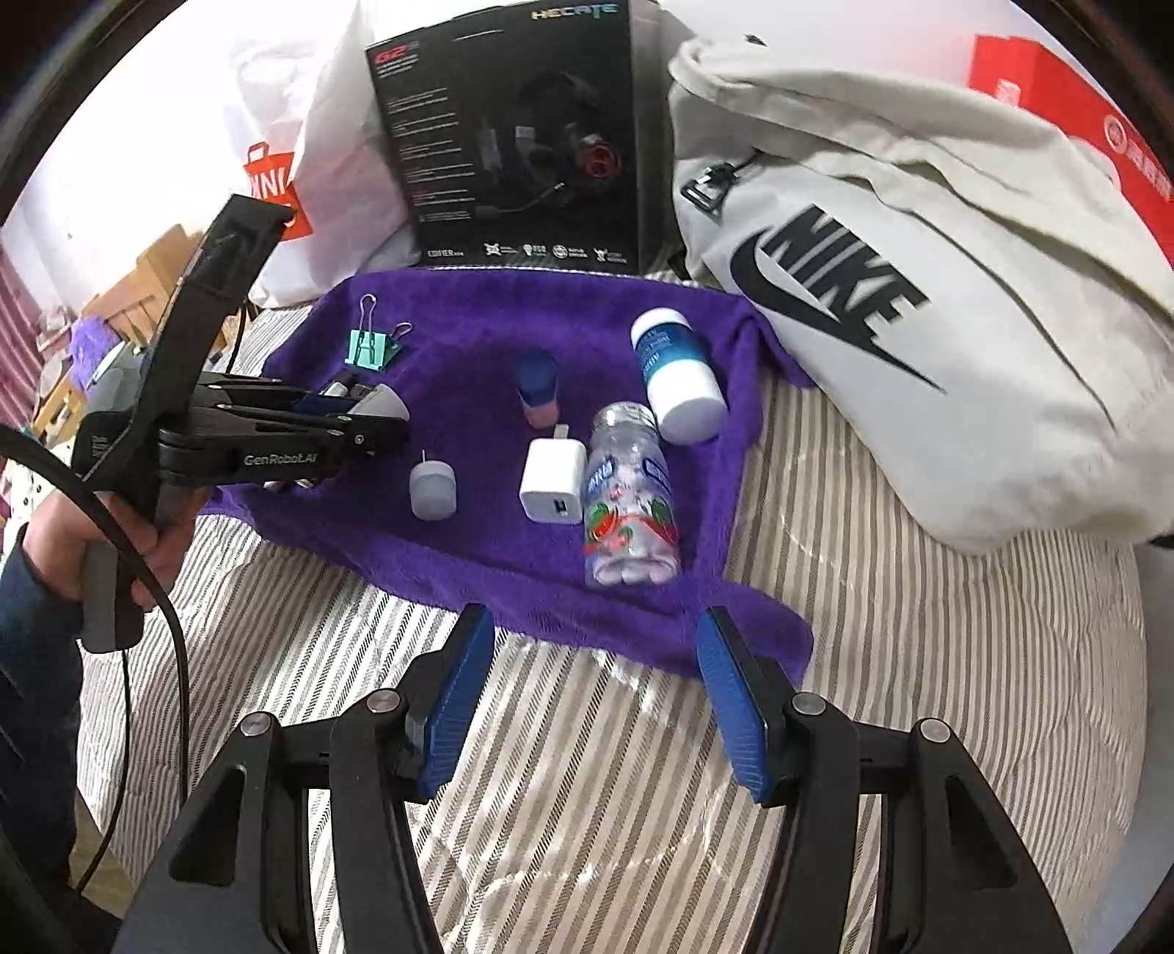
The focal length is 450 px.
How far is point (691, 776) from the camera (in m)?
0.149
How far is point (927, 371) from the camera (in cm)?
14.9
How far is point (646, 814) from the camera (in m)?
0.142
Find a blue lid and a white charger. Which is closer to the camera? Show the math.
Blue lid: pixel (536, 369), depth ≈ 21.9 cm
White charger: pixel (556, 461), depth ≈ 19.7 cm
Depths: 19.7 < 21.9
Answer: white charger
